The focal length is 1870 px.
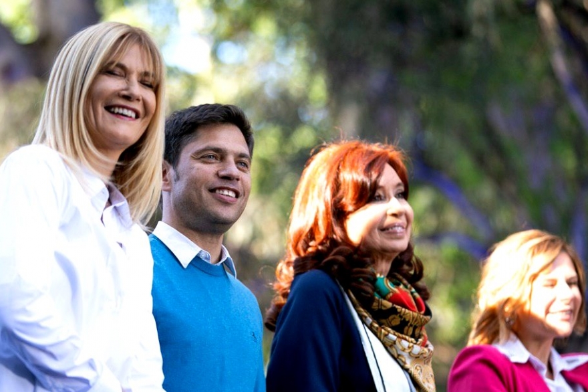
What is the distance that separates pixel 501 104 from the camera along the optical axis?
22656mm

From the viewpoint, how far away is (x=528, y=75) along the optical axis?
73.3ft

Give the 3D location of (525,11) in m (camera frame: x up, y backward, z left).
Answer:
(2.00, -20.34, -2.52)

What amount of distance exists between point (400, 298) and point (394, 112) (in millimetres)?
14696

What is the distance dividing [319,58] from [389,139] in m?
1.46

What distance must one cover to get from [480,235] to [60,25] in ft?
29.3

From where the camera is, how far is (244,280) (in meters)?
21.3

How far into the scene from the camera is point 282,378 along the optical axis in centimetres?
623

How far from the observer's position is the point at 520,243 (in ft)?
27.0

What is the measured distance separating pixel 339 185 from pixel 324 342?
3.03 ft

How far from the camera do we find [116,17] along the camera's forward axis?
25797 mm

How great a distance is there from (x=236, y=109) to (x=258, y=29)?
19377mm

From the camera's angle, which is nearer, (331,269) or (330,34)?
(331,269)

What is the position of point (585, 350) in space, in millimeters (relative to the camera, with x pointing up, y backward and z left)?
(-1595, -19359, -3021)

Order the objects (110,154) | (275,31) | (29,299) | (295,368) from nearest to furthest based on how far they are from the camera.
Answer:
(29,299), (110,154), (295,368), (275,31)

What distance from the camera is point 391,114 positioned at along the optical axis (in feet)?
69.7

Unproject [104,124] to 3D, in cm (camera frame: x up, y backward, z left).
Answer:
(19, -493, 50)

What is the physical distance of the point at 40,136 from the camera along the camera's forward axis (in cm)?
477

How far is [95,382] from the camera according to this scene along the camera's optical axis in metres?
4.19

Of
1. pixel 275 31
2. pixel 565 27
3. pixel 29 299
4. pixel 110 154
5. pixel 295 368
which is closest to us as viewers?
pixel 29 299

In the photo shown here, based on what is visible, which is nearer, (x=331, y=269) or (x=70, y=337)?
(x=70, y=337)

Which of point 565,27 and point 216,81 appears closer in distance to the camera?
point 565,27

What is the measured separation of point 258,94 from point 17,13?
29.7 feet
